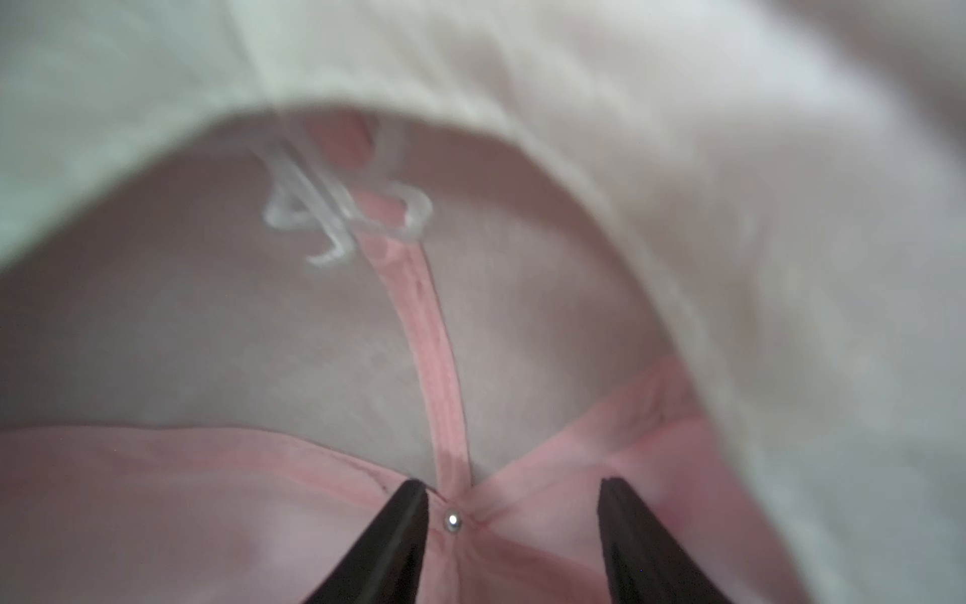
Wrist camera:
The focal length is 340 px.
Prompt: What forward advance puts the fingertips level with the rivet @ (x=453, y=518), in cm?
Response: 1.0 centimeters

Prompt: Is the rivet @ (x=453, y=518) to your left, gripper-wise? Answer yes or no.
Response: yes

Prompt: Please report the up or down distance, in the wrist camera image, between the gripper's pointing line and the rivet @ (x=453, y=518). In cm, please.
Response: down: 2.5 centimeters

